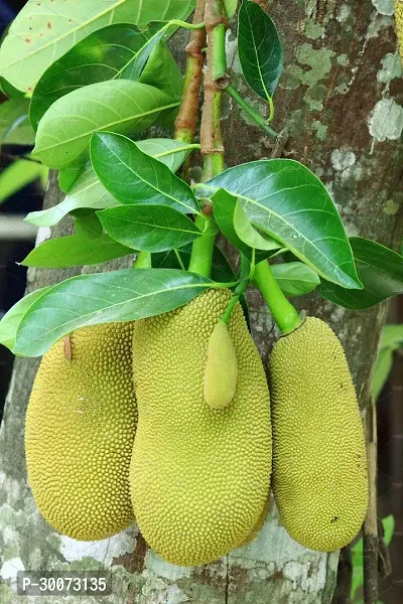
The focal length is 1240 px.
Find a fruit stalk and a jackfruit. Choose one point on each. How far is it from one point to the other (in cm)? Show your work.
Fruit stalk: pixel (275, 298), depth ≈ 137.0 cm
Jackfruit: pixel (196, 437), depth ≈ 126.3 cm
Offset across the image ≈ 16.6 cm
Depth offset = 137.0 − 126.3 = 10.7 cm
Distance = √(offset across the image² + depth offset²) = √(16.6² + 10.7²) = 19.7 cm
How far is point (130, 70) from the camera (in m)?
1.48
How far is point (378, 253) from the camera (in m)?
1.42
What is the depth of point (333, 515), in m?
1.31
